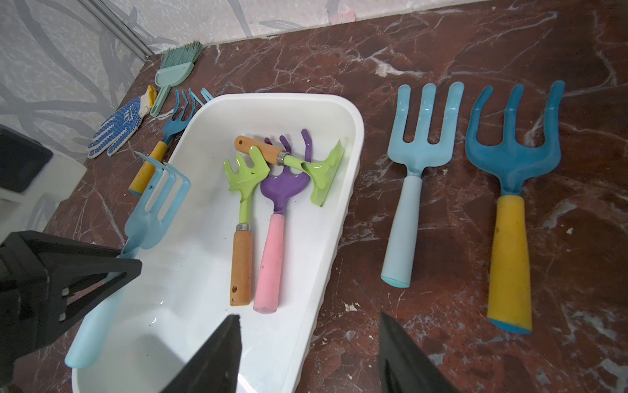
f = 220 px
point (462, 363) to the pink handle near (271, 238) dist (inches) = 8
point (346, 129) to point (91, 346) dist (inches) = 13
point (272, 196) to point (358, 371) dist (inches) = 8
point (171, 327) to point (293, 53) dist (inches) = 17
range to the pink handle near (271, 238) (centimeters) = 26
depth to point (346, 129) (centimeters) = 24
